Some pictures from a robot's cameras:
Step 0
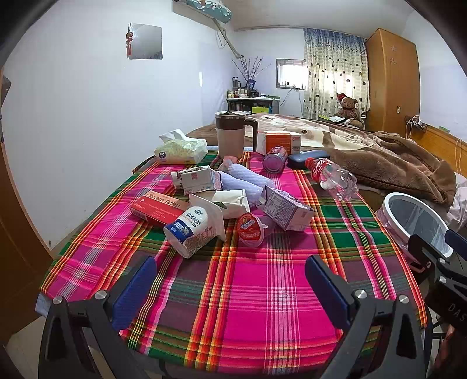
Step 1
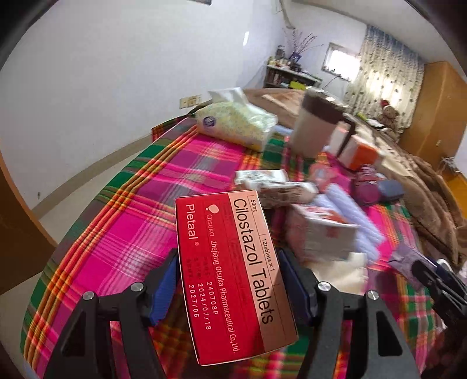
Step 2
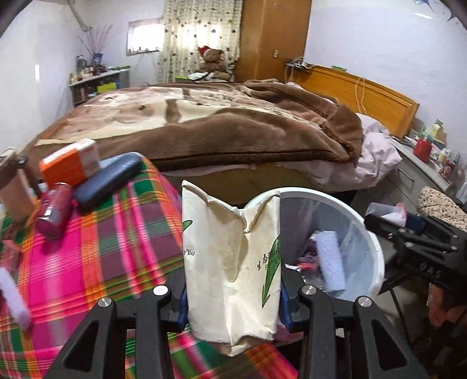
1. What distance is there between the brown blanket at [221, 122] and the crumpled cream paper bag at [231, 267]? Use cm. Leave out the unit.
58.9
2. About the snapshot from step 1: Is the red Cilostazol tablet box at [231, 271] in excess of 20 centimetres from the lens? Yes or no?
no
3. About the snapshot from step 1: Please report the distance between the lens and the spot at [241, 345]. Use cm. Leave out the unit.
7.4
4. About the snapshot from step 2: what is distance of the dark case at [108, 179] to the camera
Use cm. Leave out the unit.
28.0
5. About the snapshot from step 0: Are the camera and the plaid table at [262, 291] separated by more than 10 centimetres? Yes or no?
yes
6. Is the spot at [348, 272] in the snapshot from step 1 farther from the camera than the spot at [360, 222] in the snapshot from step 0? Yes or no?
no
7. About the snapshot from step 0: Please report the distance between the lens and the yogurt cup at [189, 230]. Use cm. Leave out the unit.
19.9
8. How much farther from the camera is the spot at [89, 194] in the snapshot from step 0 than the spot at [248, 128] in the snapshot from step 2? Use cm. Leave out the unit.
36.2
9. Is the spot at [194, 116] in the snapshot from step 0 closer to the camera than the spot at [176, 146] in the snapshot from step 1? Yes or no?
no
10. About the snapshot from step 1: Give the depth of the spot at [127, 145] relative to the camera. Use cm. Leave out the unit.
102.7
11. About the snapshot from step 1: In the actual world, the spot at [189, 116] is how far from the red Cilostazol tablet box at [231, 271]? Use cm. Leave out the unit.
39.6
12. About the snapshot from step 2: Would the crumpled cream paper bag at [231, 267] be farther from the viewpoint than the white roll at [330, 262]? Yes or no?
no
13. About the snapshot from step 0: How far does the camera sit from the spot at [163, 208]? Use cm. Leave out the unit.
28.2
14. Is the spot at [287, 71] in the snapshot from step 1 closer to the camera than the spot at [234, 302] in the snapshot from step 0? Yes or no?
no
